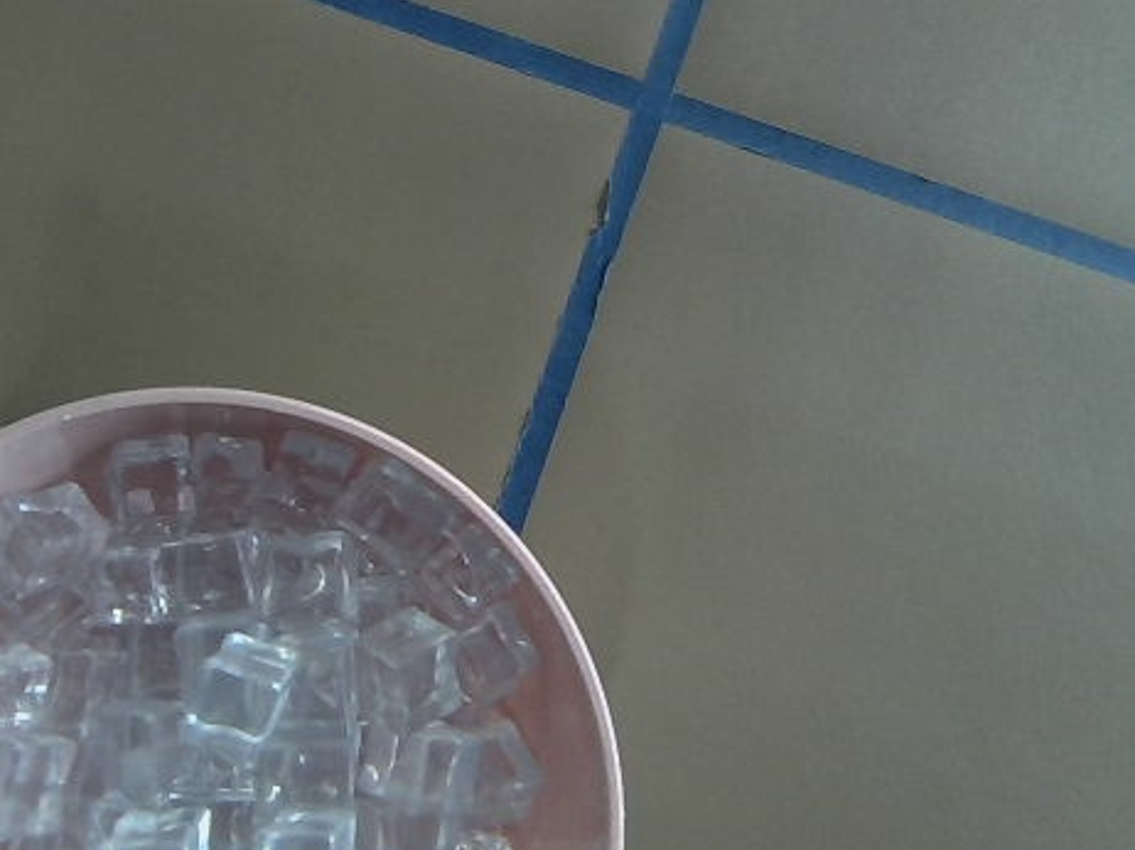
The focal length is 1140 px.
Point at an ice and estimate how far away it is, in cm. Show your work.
Location: (40, 539)
Edge pixels: (28, 495), (55, 584)
Apparent size = √((55 − 28)² + (584 − 495)²) = 93 px
Physical size ≈ 2.5 cm
Distance = focal length × physical size / apparent size = 1140 × 2.5 / 93 = 30.6 cm
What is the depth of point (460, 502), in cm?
26.9
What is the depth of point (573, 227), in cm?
36.5
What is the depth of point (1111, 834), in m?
0.363
